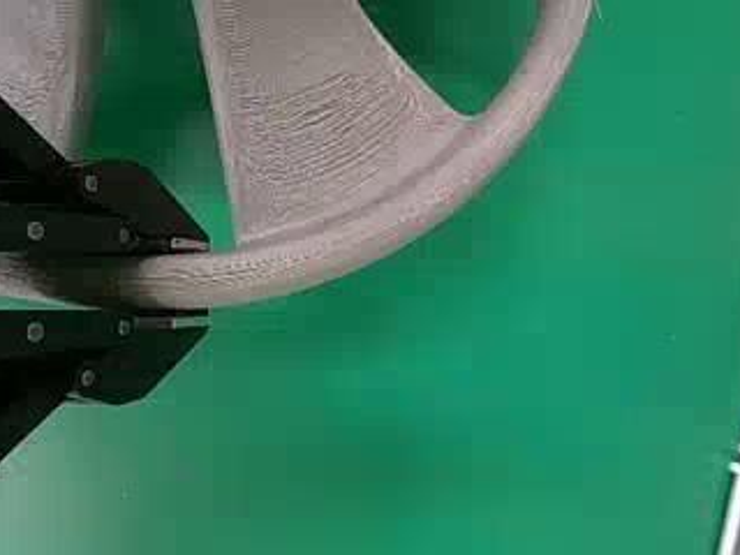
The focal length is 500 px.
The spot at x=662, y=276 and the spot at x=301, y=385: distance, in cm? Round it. 26
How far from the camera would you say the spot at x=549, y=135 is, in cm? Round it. 31
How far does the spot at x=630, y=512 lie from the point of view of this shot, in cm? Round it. 35
